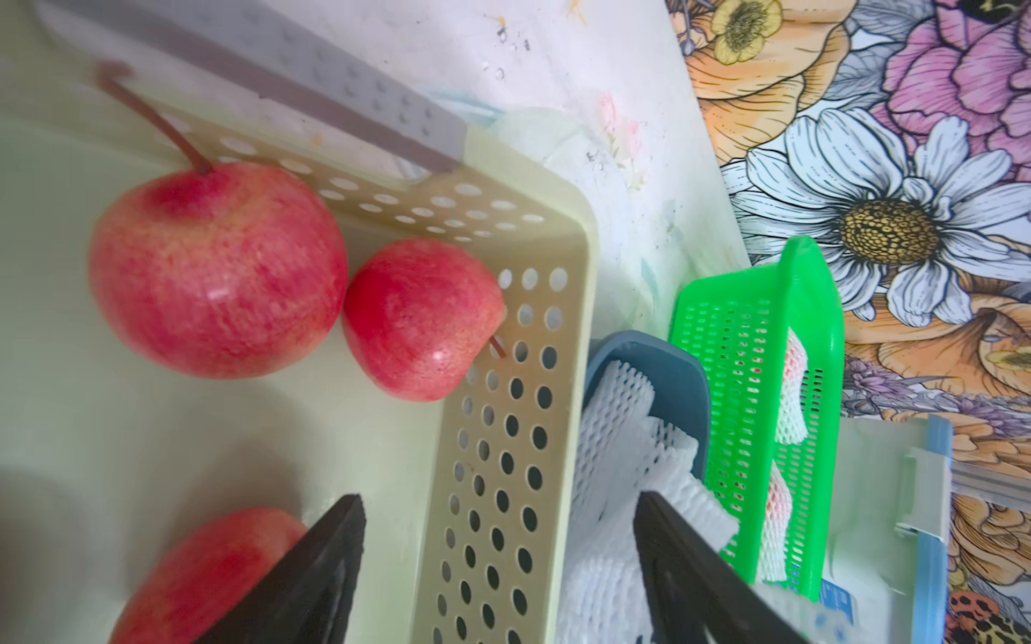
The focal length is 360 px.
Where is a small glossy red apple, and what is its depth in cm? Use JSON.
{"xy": [220, 256], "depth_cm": 9.2}
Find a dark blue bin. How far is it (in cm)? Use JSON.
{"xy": [667, 365], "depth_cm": 25.0}
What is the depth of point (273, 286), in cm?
9.9
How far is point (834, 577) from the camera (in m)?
0.409
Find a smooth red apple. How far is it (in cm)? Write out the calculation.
Position in the image: (424, 305)
Edge pixels: (372, 379), (463, 250)
Size in the image = sqrt((463 - 372)**2 + (379 - 250)**2) = 158 px
Physical size ~ 5.5 cm
Depth = focal length * physical size / size in the image = 360 * 5.5 / 158 = 12.5 cm
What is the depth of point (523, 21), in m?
0.225
